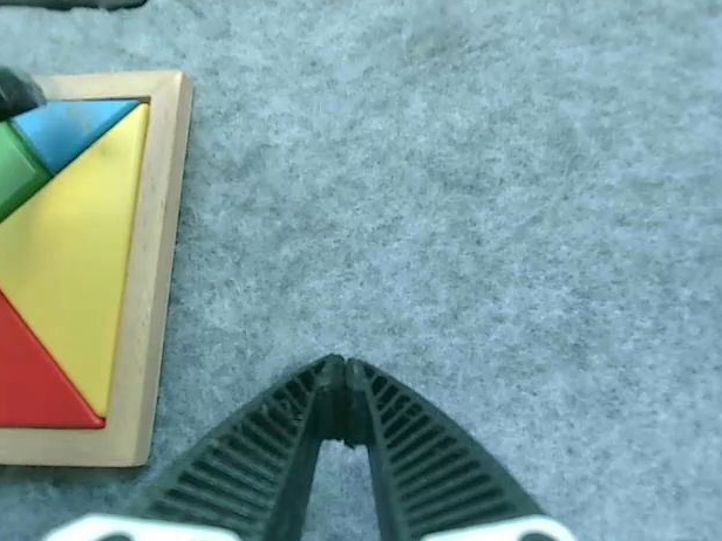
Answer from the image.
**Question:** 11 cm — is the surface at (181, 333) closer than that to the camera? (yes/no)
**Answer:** no

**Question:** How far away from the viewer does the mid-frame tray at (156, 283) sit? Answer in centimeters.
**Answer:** approximately 15.1 cm

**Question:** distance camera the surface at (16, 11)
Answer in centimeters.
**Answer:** approximately 19.5 cm

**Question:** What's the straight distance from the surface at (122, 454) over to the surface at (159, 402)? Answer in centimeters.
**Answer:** approximately 1.6 cm

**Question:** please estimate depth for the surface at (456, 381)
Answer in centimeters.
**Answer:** approximately 14.2 cm

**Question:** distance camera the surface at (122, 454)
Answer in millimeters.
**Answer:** approximately 139 mm

